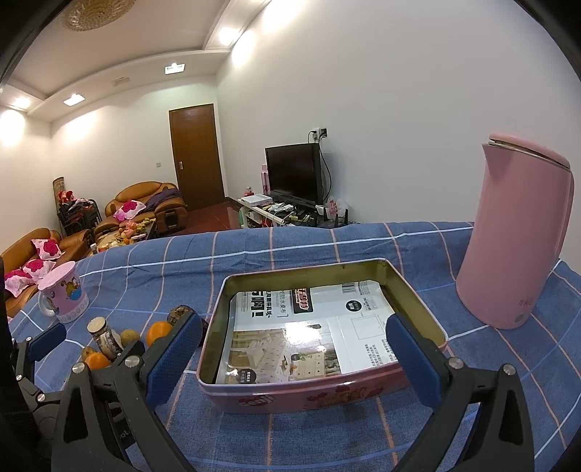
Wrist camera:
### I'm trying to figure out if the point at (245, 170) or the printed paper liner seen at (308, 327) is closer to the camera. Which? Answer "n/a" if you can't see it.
The printed paper liner seen at (308, 327).

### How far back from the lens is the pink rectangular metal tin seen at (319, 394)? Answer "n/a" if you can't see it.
0.4 ft.

